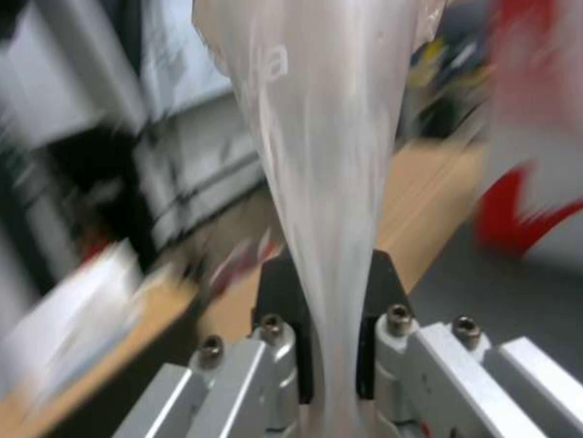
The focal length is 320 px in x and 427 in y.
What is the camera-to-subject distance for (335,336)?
102 millimetres

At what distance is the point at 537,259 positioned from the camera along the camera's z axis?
0.893 feet

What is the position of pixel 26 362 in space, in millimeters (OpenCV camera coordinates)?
(-272, 110, 322)

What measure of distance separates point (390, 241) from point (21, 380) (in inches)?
15.03

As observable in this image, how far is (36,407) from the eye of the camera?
28.9 cm

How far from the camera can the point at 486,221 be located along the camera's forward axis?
12.11 inches

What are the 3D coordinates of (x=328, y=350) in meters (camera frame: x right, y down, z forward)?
(0.012, 0.032, 0.102)

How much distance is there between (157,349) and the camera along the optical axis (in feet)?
1.01

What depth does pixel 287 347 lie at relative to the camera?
98mm

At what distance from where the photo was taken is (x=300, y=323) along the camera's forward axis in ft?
0.34

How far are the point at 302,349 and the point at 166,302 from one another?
27.2cm

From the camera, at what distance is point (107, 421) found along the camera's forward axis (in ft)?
0.90

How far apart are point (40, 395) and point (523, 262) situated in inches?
17.73

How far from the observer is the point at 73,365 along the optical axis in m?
0.31

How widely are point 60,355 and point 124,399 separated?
0.09 m

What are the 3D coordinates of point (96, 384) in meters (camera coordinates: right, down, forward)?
(-0.180, 0.115, 0.290)

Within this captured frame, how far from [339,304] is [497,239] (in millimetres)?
262
